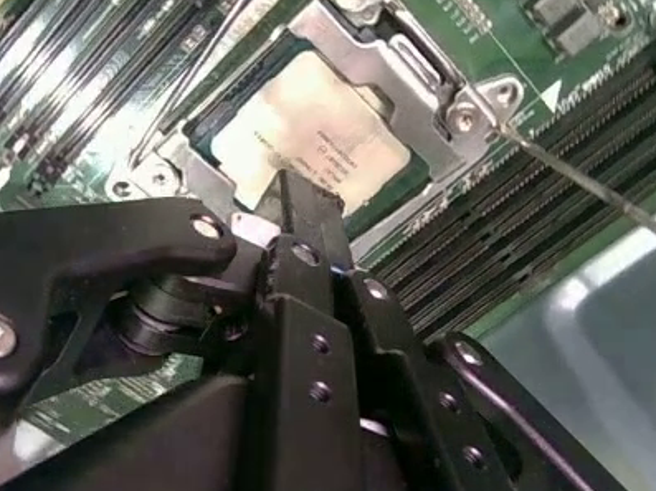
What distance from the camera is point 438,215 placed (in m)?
0.20

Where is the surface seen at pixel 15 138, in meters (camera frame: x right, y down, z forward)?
(-0.084, -0.029, 0.168)

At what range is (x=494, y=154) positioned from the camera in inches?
7.58

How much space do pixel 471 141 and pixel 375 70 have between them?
41 mm

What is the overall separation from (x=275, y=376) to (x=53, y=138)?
12.0 cm

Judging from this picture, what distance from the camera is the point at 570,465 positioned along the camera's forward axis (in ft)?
0.35

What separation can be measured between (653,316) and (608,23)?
0.263 feet

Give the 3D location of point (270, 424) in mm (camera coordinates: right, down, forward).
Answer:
(-7, 21, 75)

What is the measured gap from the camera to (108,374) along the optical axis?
0.10 m

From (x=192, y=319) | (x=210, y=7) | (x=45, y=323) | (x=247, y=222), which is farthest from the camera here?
(x=210, y=7)

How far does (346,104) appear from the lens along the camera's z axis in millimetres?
172

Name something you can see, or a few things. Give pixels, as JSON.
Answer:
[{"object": "thin lever rod", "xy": [602, 195]}]

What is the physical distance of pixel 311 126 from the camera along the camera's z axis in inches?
6.83

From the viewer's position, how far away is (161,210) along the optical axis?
112mm

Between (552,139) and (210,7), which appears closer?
(210,7)

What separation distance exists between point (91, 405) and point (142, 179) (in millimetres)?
93

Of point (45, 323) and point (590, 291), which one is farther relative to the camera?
point (590, 291)

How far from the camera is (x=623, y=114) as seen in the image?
0.19 m
